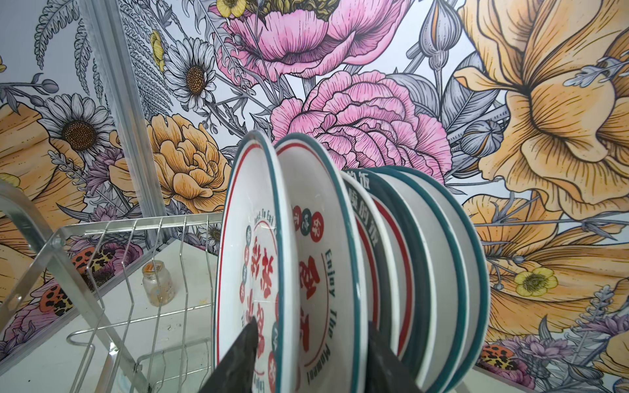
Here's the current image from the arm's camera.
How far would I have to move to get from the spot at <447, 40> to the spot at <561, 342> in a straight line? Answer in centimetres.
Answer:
Approximately 55.5 centimetres.
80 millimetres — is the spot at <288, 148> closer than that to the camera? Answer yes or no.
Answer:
No
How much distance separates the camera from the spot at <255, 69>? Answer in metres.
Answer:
The spot at <255, 69> sits about 0.373 metres away.
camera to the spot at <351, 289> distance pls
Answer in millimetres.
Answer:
Approximately 79 millimetres.
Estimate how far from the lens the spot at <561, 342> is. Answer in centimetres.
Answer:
42.1 centimetres from the camera.
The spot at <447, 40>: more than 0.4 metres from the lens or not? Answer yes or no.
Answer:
No
